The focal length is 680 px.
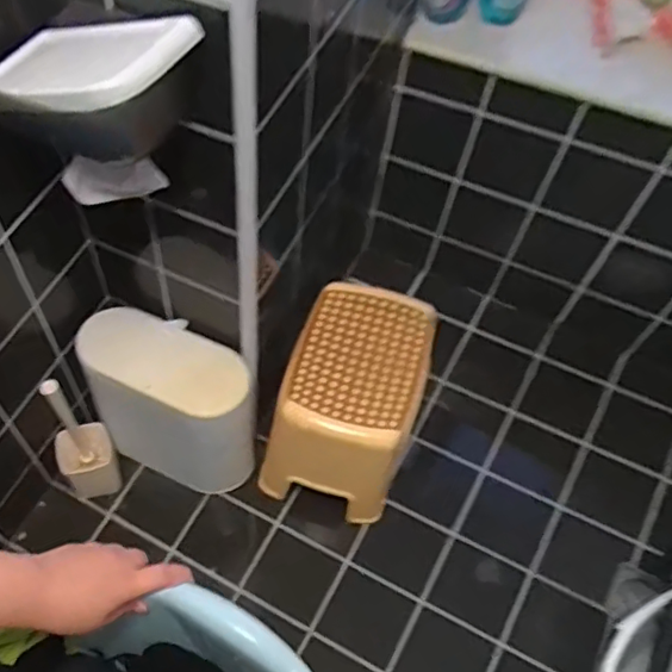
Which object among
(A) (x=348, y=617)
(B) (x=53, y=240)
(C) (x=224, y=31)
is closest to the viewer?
(C) (x=224, y=31)

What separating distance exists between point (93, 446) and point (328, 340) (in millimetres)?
484

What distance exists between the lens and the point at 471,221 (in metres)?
1.506

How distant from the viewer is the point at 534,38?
1.338 metres

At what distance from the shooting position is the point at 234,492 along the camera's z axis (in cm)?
129.3

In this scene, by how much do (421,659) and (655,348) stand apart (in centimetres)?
78.0

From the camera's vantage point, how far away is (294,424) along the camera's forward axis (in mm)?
1126

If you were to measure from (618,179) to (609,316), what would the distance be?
1.064 feet

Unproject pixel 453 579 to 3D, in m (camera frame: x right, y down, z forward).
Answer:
(0.212, 0.457, 1.264)

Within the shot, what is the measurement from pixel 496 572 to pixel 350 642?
0.990ft

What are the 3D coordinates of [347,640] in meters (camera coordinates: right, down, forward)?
(0.021, 0.554, 1.182)

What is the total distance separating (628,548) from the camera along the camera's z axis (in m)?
1.321

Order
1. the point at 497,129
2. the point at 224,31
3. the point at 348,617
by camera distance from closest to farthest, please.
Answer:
1. the point at 224,31
2. the point at 348,617
3. the point at 497,129

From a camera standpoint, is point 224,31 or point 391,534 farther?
point 391,534

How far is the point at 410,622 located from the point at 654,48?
1016 millimetres

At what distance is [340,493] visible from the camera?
3.988 ft

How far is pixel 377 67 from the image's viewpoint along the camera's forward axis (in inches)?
46.66

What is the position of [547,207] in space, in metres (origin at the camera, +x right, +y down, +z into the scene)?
(0.368, -0.218, 1.400)

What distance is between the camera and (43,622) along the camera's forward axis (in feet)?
1.566

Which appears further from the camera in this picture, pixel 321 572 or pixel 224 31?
pixel 321 572

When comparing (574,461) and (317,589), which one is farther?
(574,461)

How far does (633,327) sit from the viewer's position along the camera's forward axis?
59.74 inches

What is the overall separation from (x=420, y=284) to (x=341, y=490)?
625mm
